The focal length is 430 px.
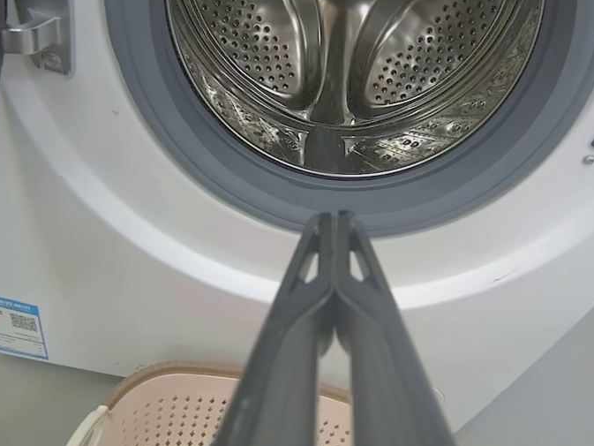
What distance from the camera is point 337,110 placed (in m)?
0.753

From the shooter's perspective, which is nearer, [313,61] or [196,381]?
[196,381]

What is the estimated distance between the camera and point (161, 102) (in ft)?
1.111

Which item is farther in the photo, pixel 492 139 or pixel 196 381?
pixel 196 381

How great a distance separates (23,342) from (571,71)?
0.619m

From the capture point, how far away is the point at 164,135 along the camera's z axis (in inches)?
13.88

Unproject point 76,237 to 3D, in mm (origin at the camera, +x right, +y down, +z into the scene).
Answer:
(-197, 12, 410)

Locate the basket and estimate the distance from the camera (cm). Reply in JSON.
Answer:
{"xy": [151, 423], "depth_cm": 49.6}

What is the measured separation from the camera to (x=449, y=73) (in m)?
0.693

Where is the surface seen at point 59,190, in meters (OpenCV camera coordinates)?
(-0.195, -0.027, 0.376)

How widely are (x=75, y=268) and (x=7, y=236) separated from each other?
64mm

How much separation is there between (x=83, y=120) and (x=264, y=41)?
418 millimetres

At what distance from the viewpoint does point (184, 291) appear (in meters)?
0.443

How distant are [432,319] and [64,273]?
366 millimetres

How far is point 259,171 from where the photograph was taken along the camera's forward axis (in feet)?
1.382

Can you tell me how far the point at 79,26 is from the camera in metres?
0.308

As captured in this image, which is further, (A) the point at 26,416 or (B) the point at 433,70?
(B) the point at 433,70

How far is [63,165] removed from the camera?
36.9 centimetres
